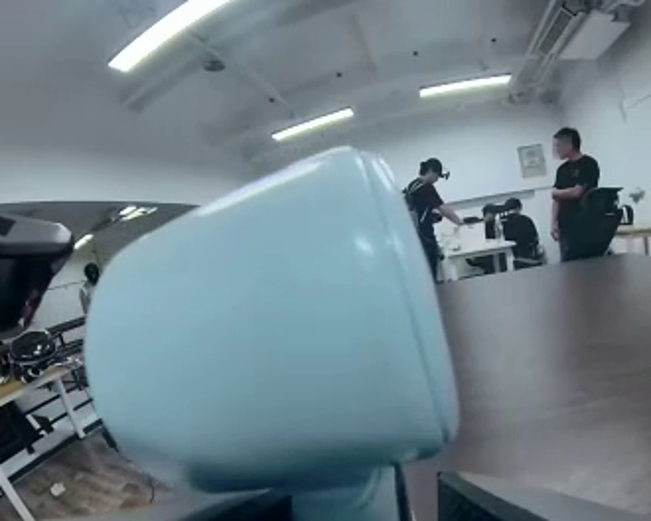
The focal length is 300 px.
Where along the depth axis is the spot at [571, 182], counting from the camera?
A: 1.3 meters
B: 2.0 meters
B

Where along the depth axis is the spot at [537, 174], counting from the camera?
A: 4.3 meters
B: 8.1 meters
A

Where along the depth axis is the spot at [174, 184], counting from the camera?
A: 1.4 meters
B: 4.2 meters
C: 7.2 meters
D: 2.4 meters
B

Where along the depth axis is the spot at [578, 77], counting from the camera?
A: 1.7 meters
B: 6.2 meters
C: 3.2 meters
C

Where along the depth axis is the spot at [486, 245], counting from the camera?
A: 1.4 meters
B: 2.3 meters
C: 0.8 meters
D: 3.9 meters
B

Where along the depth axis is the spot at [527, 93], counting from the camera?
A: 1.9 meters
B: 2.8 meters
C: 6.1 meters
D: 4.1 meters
D

